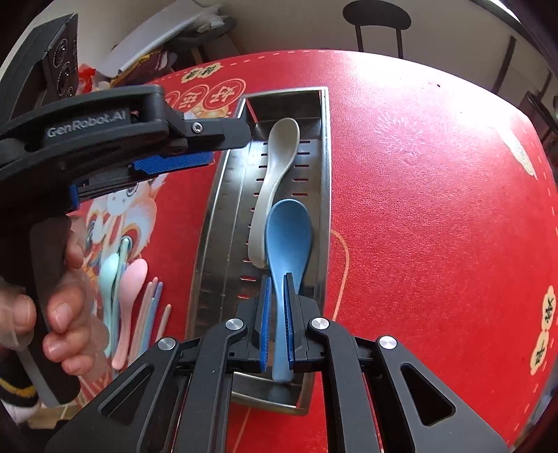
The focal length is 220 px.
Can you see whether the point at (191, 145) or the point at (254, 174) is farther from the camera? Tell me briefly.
The more distant is the point at (254, 174).
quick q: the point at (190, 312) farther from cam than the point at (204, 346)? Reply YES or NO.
YES
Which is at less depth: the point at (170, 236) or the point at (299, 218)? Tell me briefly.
The point at (299, 218).
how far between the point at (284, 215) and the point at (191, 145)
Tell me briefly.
They're about 3.7 in apart.
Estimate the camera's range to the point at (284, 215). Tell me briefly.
Its depth is about 6.7 in.
